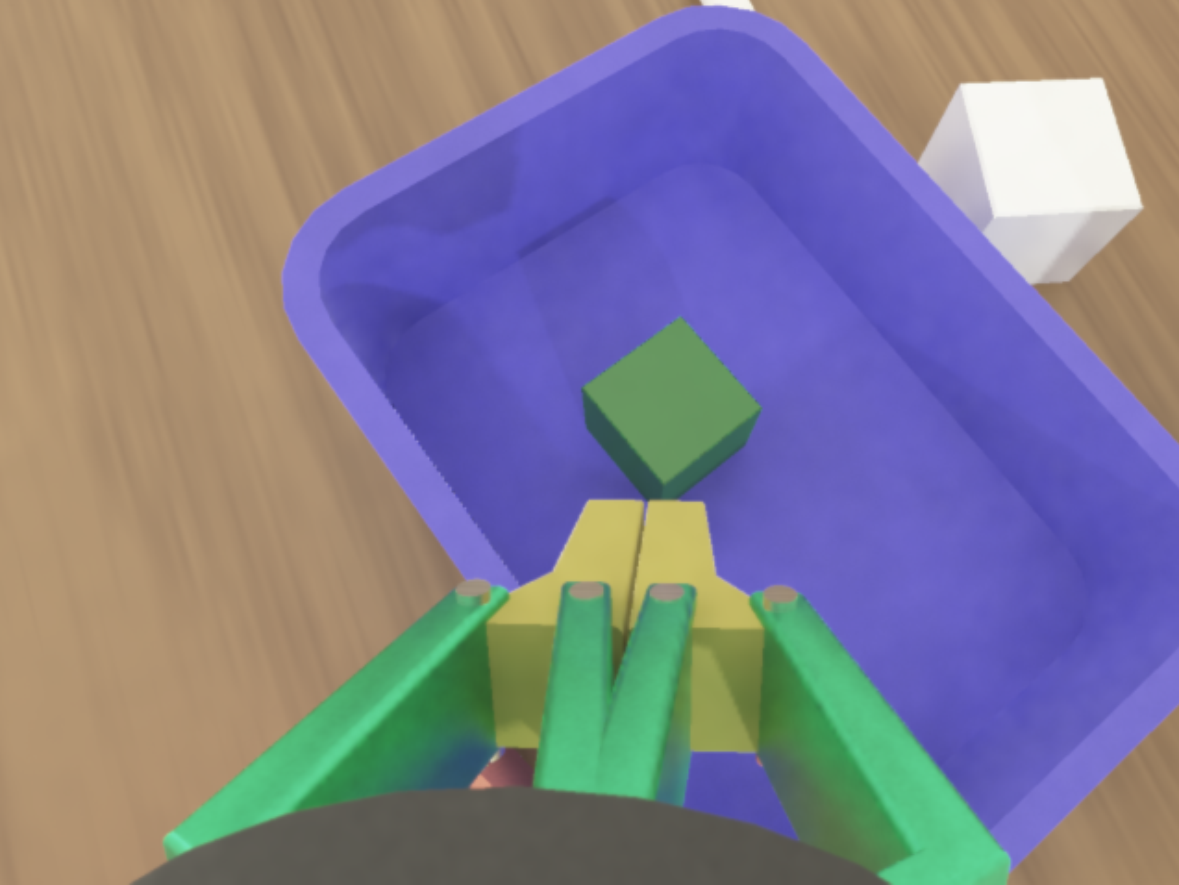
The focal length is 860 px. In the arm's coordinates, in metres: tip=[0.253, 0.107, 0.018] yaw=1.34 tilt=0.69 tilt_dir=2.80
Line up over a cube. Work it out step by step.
Cube: at (669, 413)
Spot straight below the gripper: (636, 612)
Offset right in the picture ≈ 0.006 m
Offset up in the picture ≈ 0.046 m
Picture right, in the arm's axes = (cos(yaw), sin(yaw)) = (cos(1.34), sin(1.34)) = (0.229, 0.973)
Picture up, in the arm's axes = (-sin(yaw), cos(yaw)) = (-0.973, 0.229)
Move = offset right × picture right + offset up × picture up = 0.006 × (0.229, 0.973) + 0.046 × (-0.973, 0.229) = (-0.043, 0.016) m
New position = tip + move = (0.253, 0.107) + (-0.043, 0.016) = (0.210, 0.123) m
Distance to move = √((-0.043)² + 0.016²) = 0.046 m
Already lined up (within 0.02 m)? 0.046 ≥ 0.02, so no
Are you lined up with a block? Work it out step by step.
Block: at (1035, 171)
Spot straight below the gripper: (636, 612)
Offset right in the picture ≈ 0.107 m
Offset up in the picture ≈ 0.122 m
Picture right, in the arm's axes = (cos(yaw), sin(yaw)) = (cos(1.34), sin(1.34)) = (0.229, 0.973)
Picture up, in the arm's axes = (-sin(yaw), cos(yaw)) = (-0.973, 0.229)
Move = offset right × picture right + offset up × picture up = 0.107 × (0.229, 0.973) + 0.122 × (-0.973, 0.229) = (-0.094, 0.132) m
New position = tip + move = (0.253, 0.107) + (-0.094, 0.132) = (0.159, 0.239) m
Distance to move = √((-0.094)² + 0.132²) = 0.162 m
Lined up (within 0.02 m)? 0.162 ≥ 0.02, so no
